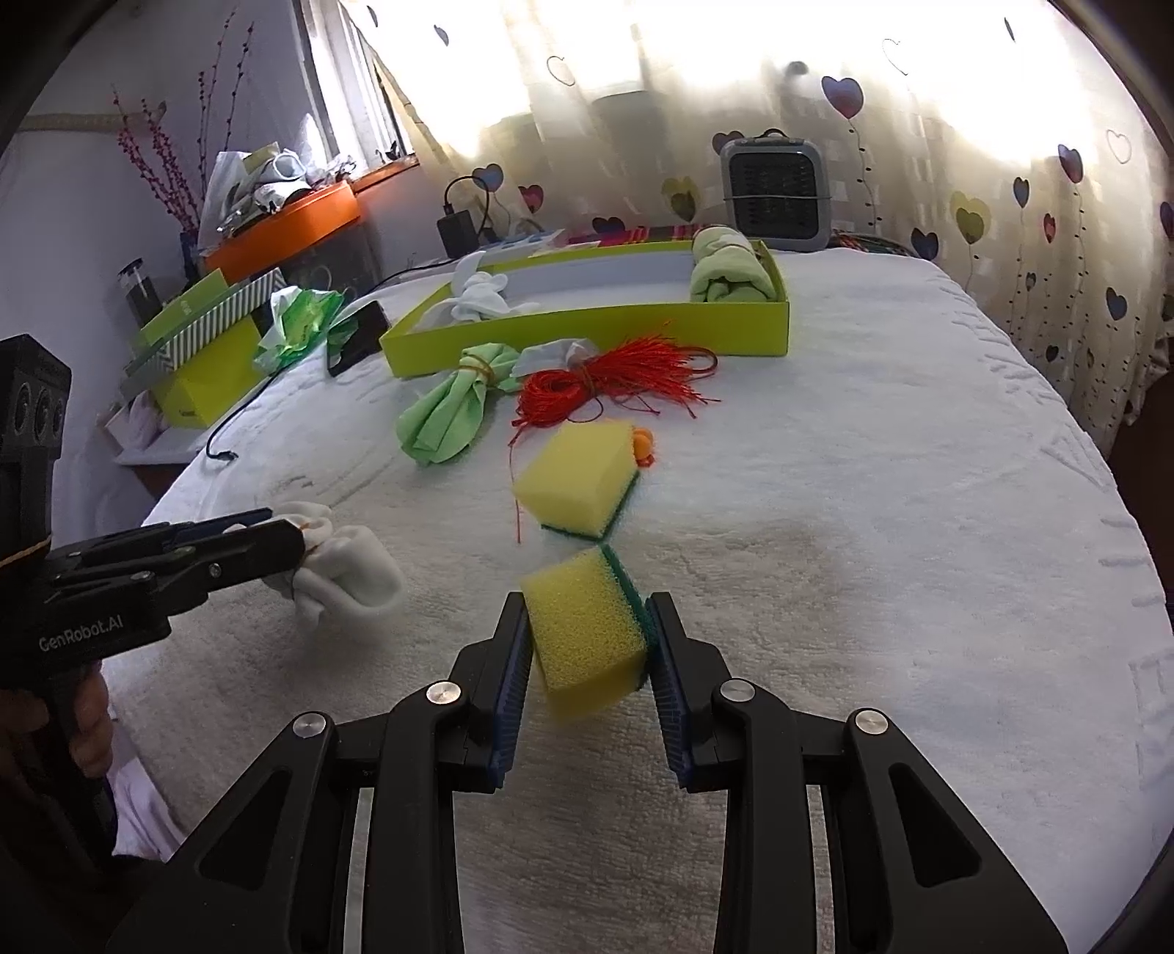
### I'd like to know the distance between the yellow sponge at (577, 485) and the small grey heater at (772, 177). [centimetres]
43.5 centimetres

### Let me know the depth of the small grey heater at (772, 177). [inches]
14.0 inches

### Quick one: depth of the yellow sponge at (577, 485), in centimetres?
15.0 centimetres

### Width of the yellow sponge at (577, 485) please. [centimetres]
3.5 centimetres

